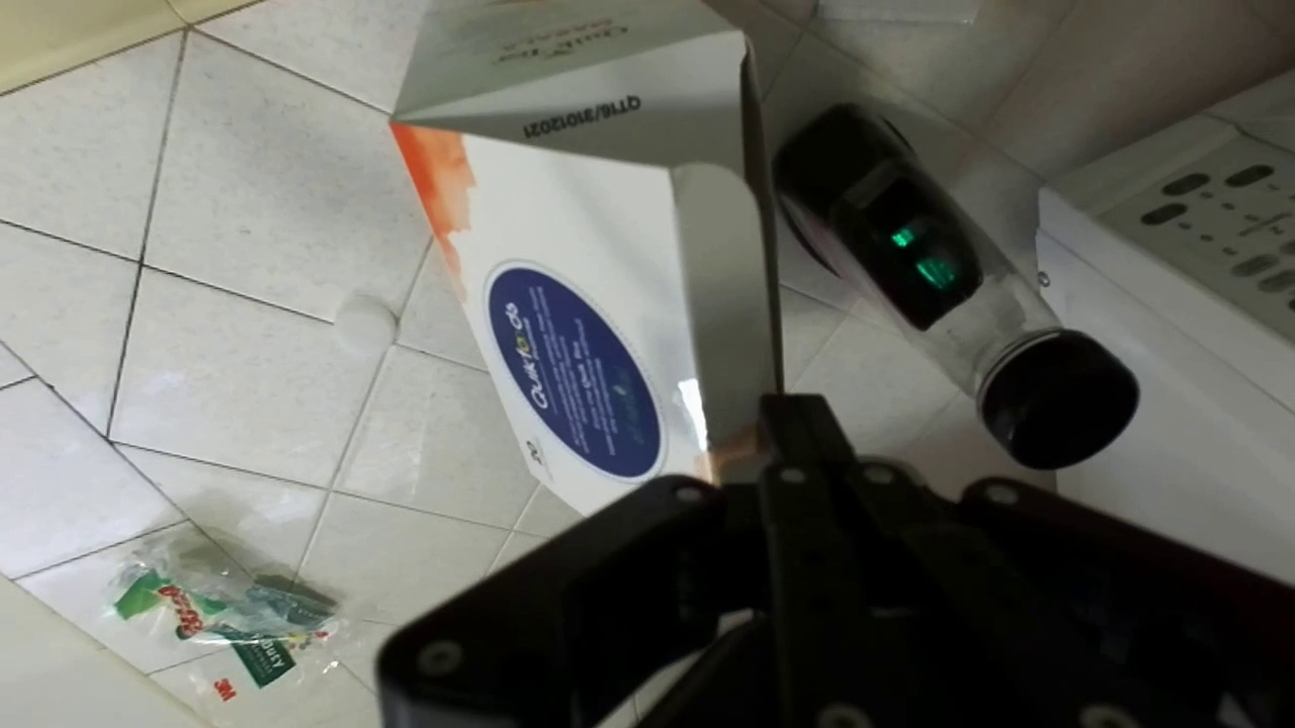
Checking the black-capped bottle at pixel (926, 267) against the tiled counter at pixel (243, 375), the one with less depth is the black-capped bottle.
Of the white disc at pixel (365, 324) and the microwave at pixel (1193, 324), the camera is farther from the white disc.
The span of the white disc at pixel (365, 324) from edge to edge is 2.9 cm.
